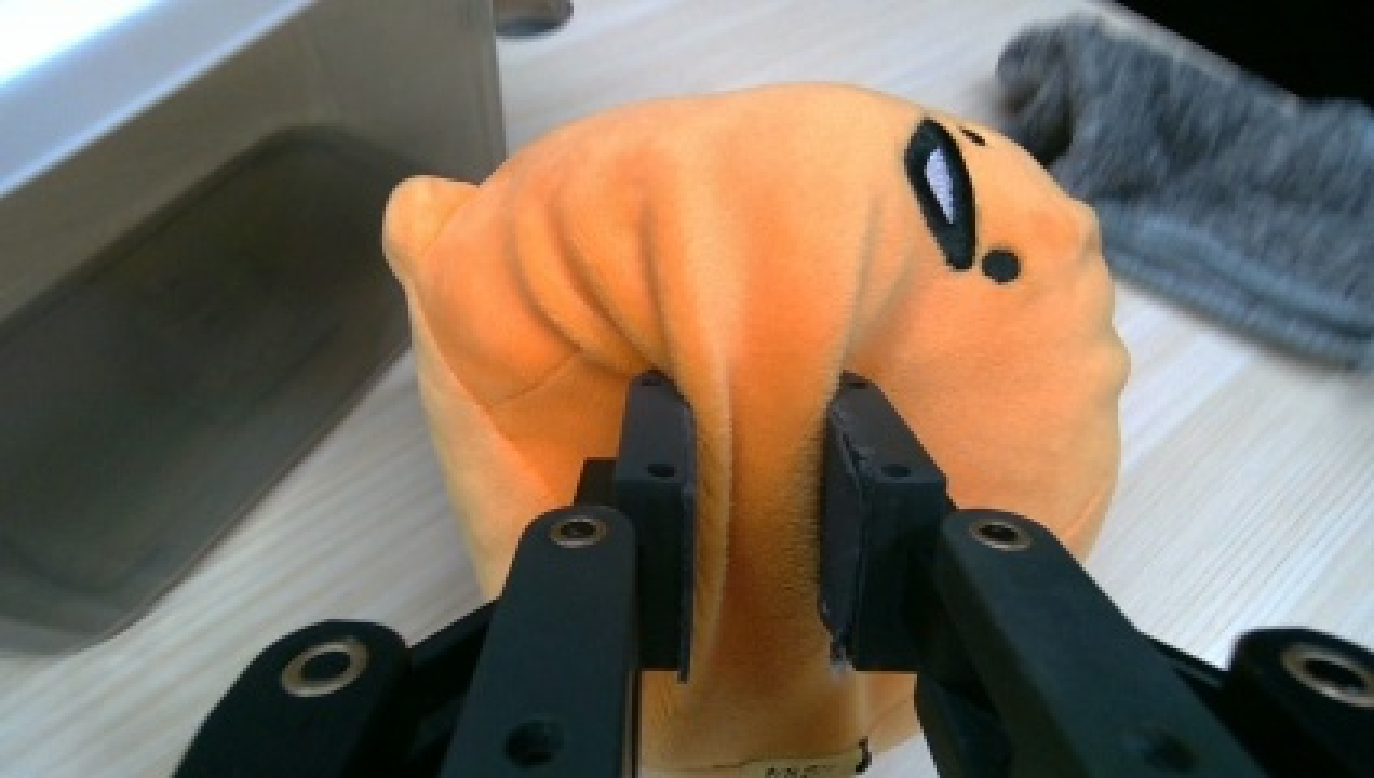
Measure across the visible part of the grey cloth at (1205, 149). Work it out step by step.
True size ~ 8.3 cm
Edges: (1161, 292), (1229, 72)
Size in pixels = sqrt((1229 - 1161)**2 + (292 - 72)**2) = 230 px
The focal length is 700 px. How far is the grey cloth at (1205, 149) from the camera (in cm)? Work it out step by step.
Distance from the camera = focal length * true size / size in pixels = 700 * 8.3 / 230 = 25.3 cm
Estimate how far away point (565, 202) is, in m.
0.10
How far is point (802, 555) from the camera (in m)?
0.10
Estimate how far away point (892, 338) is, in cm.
10.0
